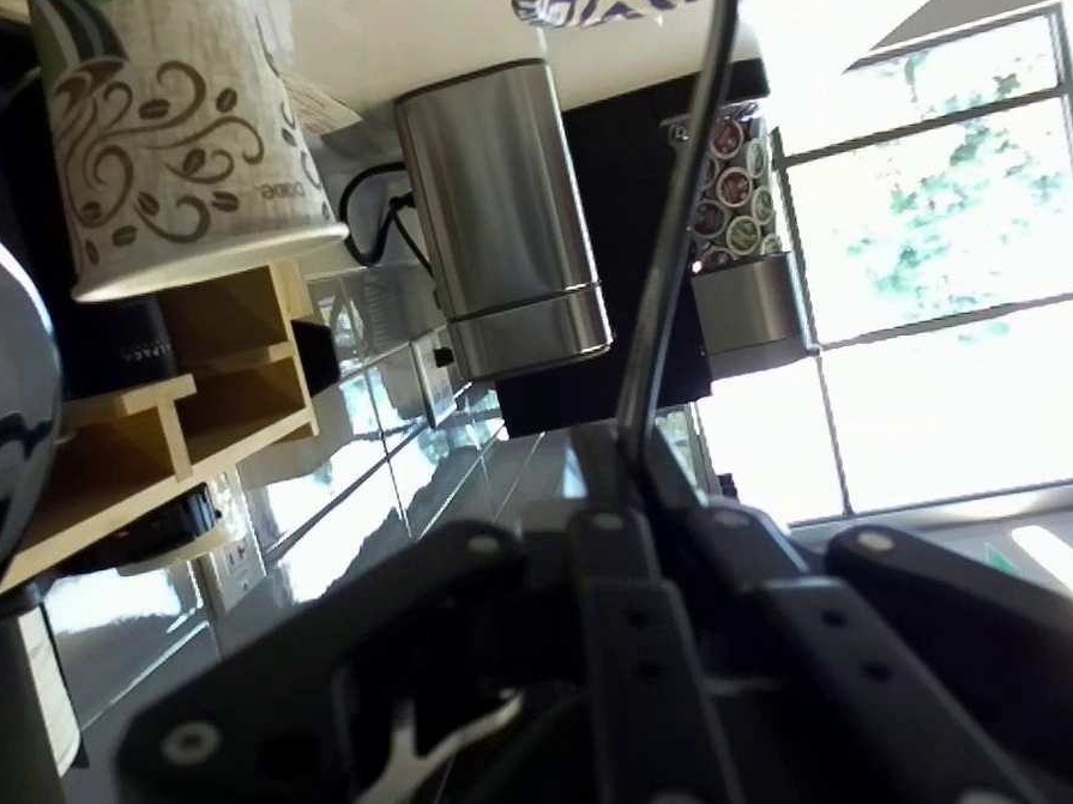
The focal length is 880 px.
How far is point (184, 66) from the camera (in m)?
0.248
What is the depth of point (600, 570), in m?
0.110
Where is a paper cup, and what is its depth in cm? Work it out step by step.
Position in the image: (192, 191)
Endpoints: (52, 130), (285, 94)
Apparent size = sqrt((285 - 52)^2 + (130 - 94)^2) = 236 px
Physical size ≈ 6.8 cm
Depth = focal length * physical size / apparent size = 880 * 6.8 / 236 = 25.4 cm
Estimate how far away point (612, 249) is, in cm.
90.6
